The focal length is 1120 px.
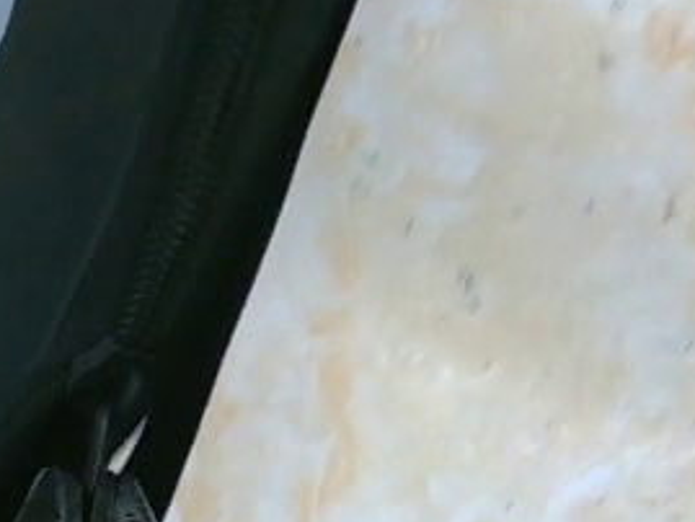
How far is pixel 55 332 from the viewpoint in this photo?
0.465 feet

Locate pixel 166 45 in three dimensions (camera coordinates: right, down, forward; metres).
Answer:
(-0.024, -0.028, 0.145)

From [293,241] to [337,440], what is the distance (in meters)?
0.052

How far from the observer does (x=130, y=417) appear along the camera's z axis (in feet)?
0.459

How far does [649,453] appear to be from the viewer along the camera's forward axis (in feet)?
0.971

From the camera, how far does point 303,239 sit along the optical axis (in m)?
0.289

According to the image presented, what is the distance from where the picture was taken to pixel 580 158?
29.3cm

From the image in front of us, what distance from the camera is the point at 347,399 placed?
0.954ft

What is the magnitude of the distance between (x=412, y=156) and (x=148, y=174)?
6.01 inches

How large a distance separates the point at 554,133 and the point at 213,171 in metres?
0.162

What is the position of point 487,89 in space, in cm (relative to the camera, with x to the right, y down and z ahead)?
(3.2, -4.1, 29.1)

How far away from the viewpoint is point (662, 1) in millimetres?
293

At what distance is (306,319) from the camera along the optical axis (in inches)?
11.40

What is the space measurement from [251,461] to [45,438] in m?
0.154

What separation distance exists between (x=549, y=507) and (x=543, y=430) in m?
0.020

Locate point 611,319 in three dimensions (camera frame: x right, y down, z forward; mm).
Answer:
(62, 15, 294)

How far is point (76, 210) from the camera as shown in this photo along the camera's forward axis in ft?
0.491

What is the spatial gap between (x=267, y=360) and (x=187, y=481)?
38mm
